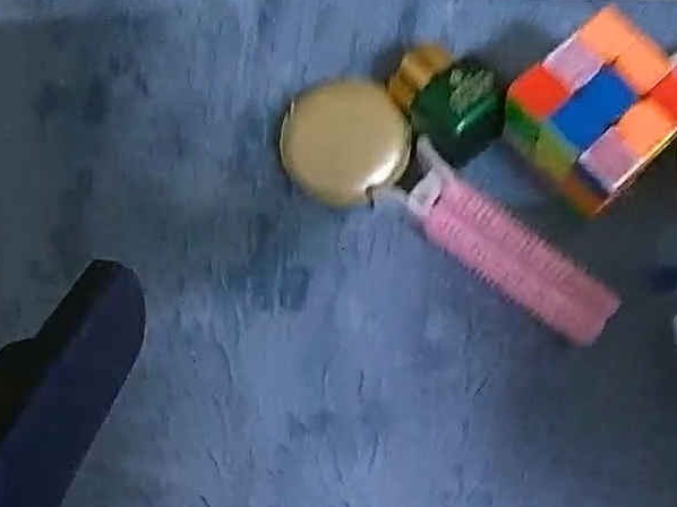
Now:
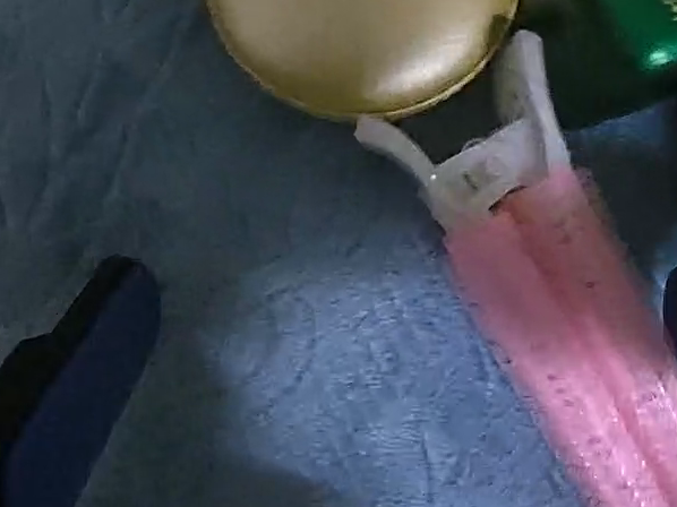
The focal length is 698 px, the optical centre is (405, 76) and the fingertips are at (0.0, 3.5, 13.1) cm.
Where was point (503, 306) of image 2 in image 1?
[456, 245]
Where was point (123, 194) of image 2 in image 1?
[283, 269]
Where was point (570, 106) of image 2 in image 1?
[449, 158]
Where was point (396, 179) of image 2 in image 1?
[394, 210]
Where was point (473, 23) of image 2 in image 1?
[398, 142]
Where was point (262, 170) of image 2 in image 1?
[340, 234]
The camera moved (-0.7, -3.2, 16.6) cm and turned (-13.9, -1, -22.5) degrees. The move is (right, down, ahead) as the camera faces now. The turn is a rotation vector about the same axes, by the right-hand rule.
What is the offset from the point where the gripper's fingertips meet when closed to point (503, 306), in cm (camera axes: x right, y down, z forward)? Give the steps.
Same point in image 1: (456, 245)
Lens distortion: small
Corrected for the turn = (456, 245) rotated by (13.9, 1, 22.5) degrees = (432, 85)
Disparity in y = 85 - 306 = -221 px
Pixels from centre = 85 - 76 = 9 px
Depth = (focal length * move down - pixels from centre * move ahead) / disparity = (698 * (-3.2) - 9 * 16.6) / (-221) = (-2233.6 - 149.4) / (-221) = -2383 / (-221) = 10.8 cm
Right of the camera ≈ 1.6 cm
Down from the camera ≈ 3.7 cm
Offset = (right, down, depth) - fingertips = (1.6, 3.7, 10.8) - (0.0, 3.5, 13.1) = (1.6, 0.2, -2.3) cm
If I closed now, would that point be between the fingertips? yes
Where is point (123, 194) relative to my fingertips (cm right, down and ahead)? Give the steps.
Same point in image 1: (283, 269)
Lens distortion: large, but it mostly cancels out here
Corrected for the turn = (283, 269) rotated by (13.9, 1, 22.5) degrees = (268, 42)
Disparity in y = 42 - 194 = -152 px
Pixels from centre = 42 - 76 = -34 px
Depth = (focal length * move down - pixels from centre * move ahead) / disparity = (698 * (-3.2) - (-34) * 16.6) / (-152) = (-2233.6 - (-564.4)) / (-152) = -1669.2 / (-152) = 11.0 cm
Right of the camera ≈ -4.7 cm
Down from the camera ≈ 2.0 cm
Offset = (right, down, depth) - fingertips = (-4.7, 2.0, 11.0) - (0.0, 3.5, 13.1) = (-4.7, -1.5, -2.1) cm
If I closed now, would that point be between the fingertips? no
